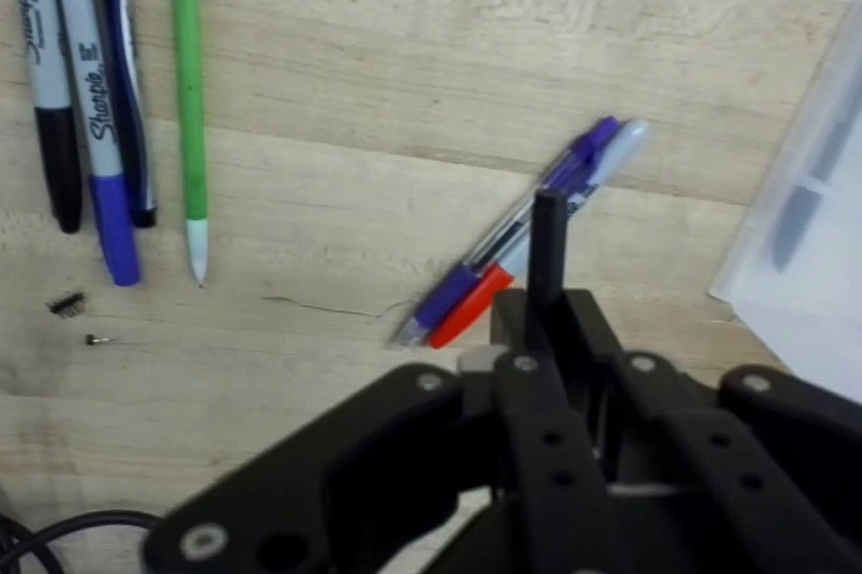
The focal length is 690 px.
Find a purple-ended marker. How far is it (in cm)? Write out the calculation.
Location: (573, 160)
Opposite edges: (401, 346), (616, 120)
Span in pixels = sqrt((616 - 401)**2 + (346 - 120)**2) = 312 px
Actual span ~ 13.9 cm
Distance = focal length * actual span / span in pixels = 690 * 13.9 / 312 = 30.7 cm
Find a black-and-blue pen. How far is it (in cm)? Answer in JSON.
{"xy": [120, 57], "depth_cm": 24.5}
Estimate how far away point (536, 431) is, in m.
0.100
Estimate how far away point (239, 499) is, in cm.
9.1
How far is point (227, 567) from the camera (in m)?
0.081
